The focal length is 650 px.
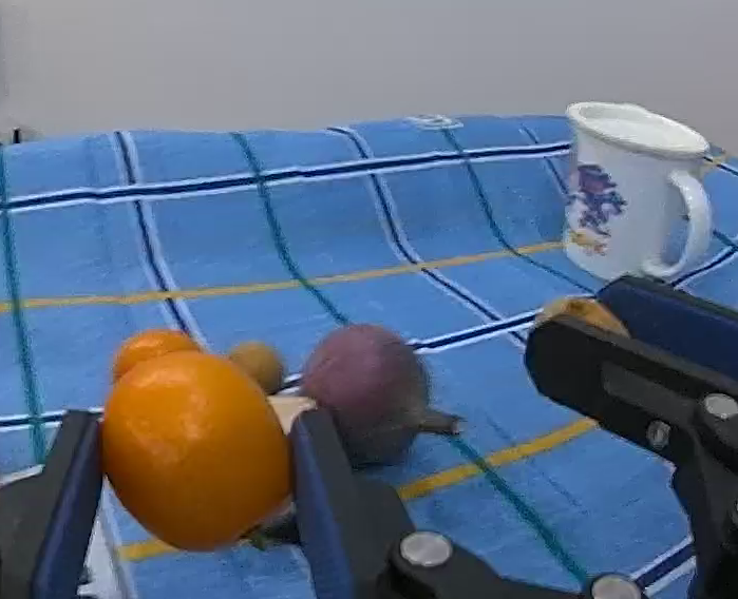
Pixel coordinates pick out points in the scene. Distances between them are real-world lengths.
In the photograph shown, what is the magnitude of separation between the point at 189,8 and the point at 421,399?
1.345m

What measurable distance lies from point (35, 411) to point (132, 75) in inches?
54.00

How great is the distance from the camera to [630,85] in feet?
3.996

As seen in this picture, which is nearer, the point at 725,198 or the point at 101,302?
the point at 101,302

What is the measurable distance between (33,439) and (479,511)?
17.2cm

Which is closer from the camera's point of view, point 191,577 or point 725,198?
point 191,577

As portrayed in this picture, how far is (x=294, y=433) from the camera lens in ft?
0.382

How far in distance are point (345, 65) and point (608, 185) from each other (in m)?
1.053

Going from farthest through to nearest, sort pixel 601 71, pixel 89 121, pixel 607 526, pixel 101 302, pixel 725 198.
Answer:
pixel 89 121 > pixel 601 71 > pixel 725 198 > pixel 101 302 > pixel 607 526

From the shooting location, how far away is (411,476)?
23.8 centimetres

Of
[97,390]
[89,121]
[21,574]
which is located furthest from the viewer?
[89,121]

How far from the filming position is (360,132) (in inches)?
17.31

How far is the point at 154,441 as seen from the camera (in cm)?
10.6

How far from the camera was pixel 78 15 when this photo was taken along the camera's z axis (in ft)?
4.434

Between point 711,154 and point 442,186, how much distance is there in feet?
0.899

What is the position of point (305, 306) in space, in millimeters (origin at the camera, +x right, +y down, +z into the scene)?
(-33, 4, 338)

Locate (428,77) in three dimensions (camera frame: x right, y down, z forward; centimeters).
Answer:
(13.9, -45.8, 130.1)

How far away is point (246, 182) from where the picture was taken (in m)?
0.387

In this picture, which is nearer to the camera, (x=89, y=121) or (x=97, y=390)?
(x=97, y=390)

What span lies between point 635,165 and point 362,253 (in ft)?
0.586

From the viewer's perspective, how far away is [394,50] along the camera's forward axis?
128.7cm

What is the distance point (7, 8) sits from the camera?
1.364m

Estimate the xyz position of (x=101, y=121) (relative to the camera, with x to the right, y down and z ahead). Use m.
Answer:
(-0.657, -0.450, 1.473)
